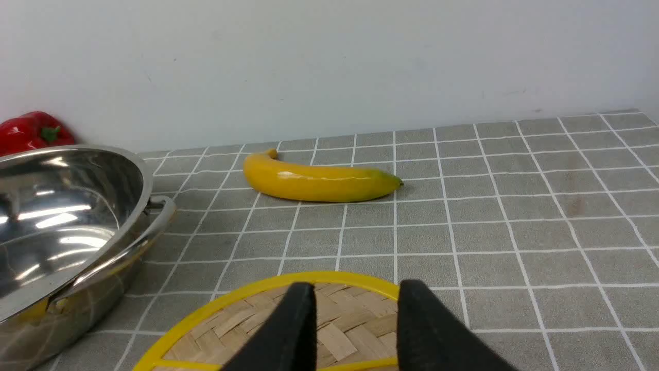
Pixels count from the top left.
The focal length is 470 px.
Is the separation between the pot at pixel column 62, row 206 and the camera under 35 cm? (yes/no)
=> no
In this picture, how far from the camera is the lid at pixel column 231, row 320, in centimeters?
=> 30.0 cm
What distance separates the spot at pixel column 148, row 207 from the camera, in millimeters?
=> 347 mm
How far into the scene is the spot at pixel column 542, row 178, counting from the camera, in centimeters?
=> 43.3 cm
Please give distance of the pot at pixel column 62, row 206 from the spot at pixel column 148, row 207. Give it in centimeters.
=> 17.8 cm
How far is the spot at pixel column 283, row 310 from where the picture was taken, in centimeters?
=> 9.7 cm
